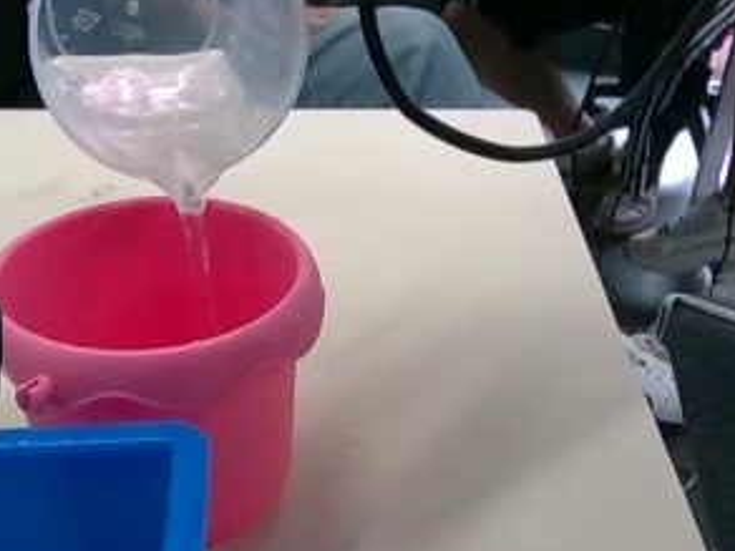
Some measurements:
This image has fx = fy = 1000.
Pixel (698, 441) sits 95 millimetres from the camera.
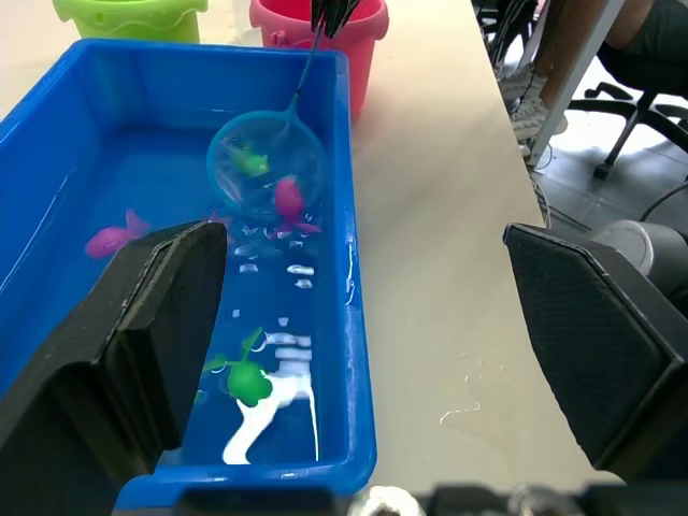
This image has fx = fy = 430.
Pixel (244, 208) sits 251 millimetres from the camera.
